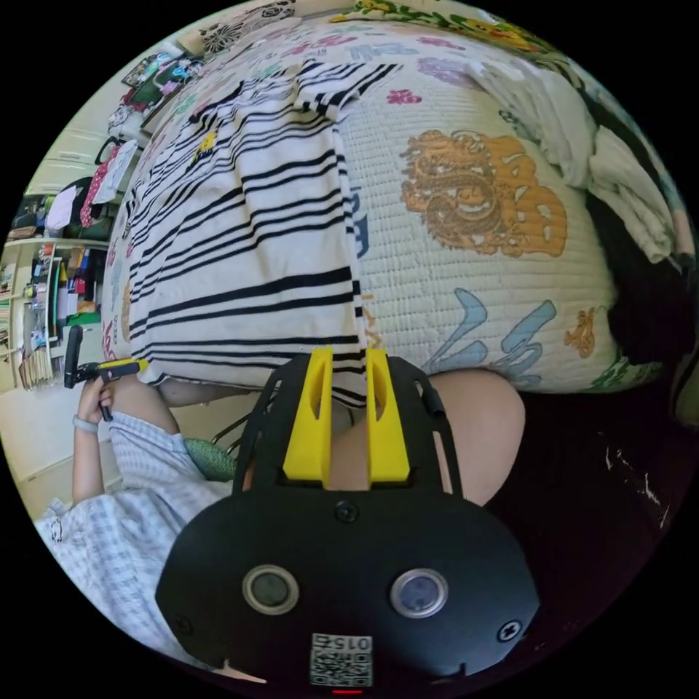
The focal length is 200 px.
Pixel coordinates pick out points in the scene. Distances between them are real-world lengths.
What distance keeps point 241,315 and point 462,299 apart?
220 mm

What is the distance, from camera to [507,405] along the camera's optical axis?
143 mm

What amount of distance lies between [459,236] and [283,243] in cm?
16.5

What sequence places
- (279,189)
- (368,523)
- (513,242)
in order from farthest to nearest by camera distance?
(279,189), (513,242), (368,523)

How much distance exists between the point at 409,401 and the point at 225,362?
0.781 ft

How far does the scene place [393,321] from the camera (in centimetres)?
16.9

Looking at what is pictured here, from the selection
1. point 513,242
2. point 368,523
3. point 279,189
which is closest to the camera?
point 368,523

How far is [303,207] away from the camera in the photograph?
169 mm

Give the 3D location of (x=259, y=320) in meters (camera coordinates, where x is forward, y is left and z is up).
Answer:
(0.199, 0.097, 0.036)

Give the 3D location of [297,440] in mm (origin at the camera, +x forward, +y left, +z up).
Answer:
(68, 20, -31)

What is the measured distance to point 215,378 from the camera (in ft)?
0.845

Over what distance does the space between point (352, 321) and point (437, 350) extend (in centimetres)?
7.7

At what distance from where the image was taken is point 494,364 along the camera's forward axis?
158 millimetres

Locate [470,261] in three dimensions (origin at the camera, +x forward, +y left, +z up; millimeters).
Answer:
(145, -100, 79)

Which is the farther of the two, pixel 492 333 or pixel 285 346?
pixel 285 346

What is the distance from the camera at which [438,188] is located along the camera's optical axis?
140 millimetres

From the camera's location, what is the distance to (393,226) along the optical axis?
0.516 ft

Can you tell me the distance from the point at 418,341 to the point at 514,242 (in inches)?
5.19

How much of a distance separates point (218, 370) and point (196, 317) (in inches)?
3.02

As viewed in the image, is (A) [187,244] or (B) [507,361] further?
(A) [187,244]

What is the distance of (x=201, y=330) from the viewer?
225mm

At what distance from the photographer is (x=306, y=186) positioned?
0.165 metres

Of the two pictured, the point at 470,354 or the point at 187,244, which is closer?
the point at 470,354
